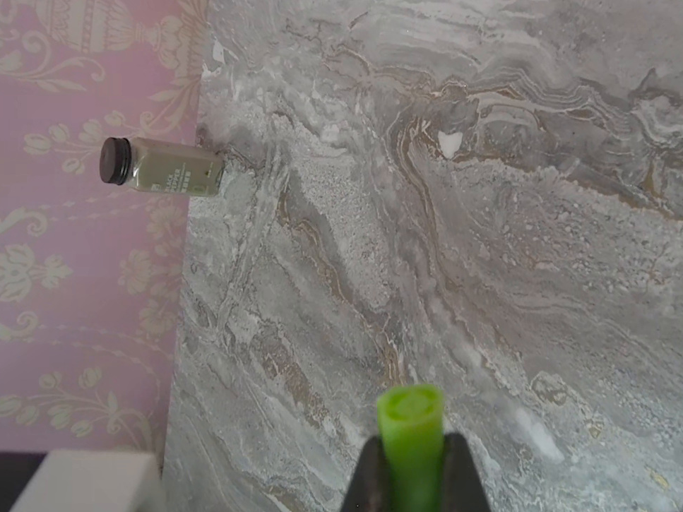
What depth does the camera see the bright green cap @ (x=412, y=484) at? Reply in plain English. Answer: It's 3.5 in away.
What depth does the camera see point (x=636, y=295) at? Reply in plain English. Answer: It's 9.1 in away.
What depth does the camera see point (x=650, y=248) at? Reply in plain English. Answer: It's 8.8 in away.
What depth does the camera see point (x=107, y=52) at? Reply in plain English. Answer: It's 23.1 in away.
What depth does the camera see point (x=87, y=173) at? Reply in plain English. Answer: It's 23.4 in away.
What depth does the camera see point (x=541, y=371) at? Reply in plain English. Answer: It's 10.7 in away.
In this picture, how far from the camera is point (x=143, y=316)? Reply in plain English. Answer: The camera is 26.1 in from point (x=143, y=316).
